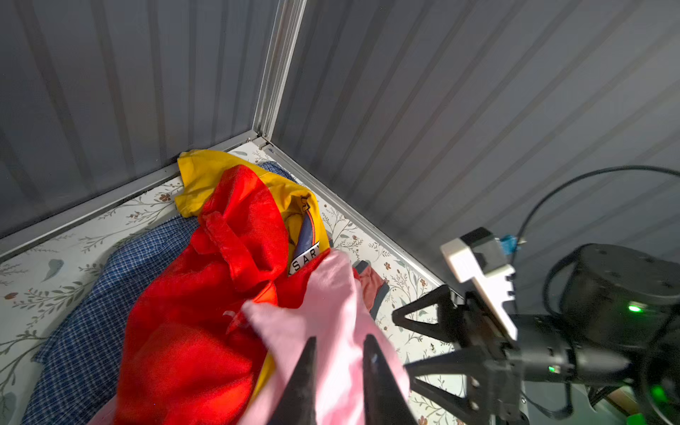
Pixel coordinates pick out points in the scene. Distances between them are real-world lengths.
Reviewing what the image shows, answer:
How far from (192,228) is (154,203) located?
10.0cm

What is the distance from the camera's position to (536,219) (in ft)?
1.563

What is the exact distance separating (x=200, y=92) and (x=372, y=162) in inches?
14.44

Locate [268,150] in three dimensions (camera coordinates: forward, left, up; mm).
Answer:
(605, 182, 144)

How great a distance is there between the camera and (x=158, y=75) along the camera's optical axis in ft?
1.127

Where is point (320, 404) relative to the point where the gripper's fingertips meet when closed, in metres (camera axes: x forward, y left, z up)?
(0.073, 0.013, -0.075)

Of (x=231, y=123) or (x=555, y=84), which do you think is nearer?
(x=555, y=84)

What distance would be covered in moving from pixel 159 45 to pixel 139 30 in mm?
28

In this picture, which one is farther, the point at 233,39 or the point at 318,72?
the point at 318,72

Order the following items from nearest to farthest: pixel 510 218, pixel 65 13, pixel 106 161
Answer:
pixel 65 13 < pixel 106 161 < pixel 510 218

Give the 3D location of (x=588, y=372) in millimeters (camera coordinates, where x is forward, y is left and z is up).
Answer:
(209, -219, -132)

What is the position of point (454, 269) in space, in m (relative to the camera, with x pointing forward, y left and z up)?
(0.213, -0.102, -0.048)

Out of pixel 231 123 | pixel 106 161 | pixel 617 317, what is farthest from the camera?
pixel 231 123

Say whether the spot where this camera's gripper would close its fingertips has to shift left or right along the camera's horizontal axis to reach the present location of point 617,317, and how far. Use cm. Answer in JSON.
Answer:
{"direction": "right", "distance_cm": 21.4}

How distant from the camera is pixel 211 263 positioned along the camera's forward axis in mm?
290

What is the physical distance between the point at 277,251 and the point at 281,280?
0.122 feet

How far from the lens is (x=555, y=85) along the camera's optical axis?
36.9 centimetres

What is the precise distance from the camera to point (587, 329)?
0.659 ft

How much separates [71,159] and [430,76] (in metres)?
0.556

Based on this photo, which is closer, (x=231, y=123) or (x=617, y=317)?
(x=617, y=317)

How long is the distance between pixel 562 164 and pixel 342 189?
1.461 ft

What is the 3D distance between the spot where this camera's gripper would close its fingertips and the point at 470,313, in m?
0.211

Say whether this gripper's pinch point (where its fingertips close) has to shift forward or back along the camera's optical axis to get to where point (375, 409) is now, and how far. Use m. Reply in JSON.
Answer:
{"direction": "back", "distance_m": 0.032}

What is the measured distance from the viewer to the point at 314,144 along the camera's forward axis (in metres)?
0.612

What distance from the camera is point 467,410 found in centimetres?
20.4

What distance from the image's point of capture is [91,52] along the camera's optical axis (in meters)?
0.267

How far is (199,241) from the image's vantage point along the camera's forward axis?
12.65 inches
